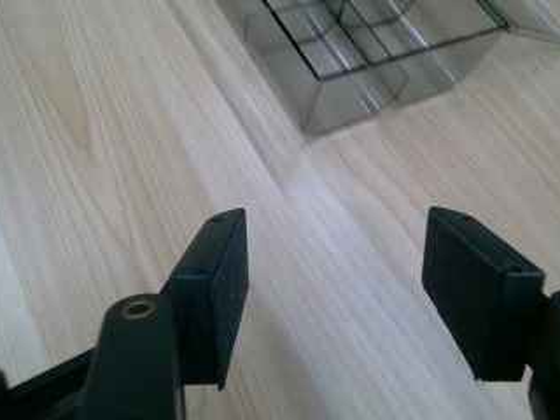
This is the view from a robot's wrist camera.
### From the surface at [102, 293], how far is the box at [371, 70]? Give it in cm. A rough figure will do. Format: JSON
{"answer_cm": 15}

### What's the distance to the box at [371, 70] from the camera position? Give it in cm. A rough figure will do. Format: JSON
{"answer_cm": 17}

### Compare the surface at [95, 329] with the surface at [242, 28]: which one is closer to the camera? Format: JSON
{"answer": "surface at [95, 329]"}

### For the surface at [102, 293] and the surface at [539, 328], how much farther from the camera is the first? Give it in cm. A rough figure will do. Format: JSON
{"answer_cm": 8}

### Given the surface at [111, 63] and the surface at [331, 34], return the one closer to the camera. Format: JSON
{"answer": "surface at [111, 63]"}

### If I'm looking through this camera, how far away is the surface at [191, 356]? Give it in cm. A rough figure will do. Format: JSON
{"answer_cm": 7}

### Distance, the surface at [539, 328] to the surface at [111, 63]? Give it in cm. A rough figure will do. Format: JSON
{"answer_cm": 21}

